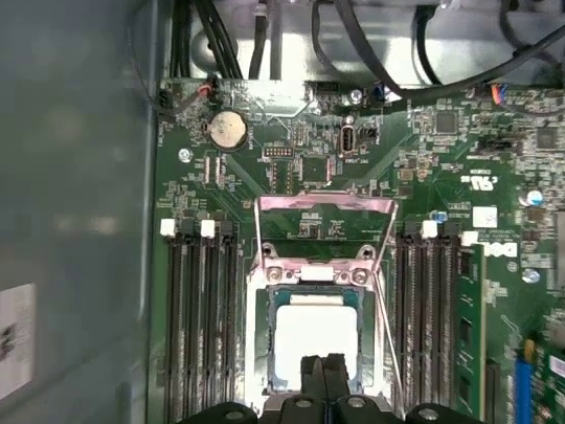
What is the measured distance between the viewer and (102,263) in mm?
178

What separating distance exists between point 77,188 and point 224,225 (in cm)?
7.5

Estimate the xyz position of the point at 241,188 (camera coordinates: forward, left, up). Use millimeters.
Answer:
(232, 23, 13)

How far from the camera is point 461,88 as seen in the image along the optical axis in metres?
0.223

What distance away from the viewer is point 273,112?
0.233 metres

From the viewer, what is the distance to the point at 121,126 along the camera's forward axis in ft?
0.637

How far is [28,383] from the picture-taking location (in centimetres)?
13.0

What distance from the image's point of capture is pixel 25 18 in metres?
0.123

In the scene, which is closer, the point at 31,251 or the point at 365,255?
the point at 31,251

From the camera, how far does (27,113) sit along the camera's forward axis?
0.126 m

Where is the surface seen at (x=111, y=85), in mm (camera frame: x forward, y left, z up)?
(181, 74, 55)

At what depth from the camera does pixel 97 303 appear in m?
0.176

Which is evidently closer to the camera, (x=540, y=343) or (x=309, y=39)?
(x=540, y=343)

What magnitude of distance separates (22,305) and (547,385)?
0.754 ft

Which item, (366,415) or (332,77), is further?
(332,77)

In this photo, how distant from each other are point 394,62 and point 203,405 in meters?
0.224

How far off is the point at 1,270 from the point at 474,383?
8.07 inches
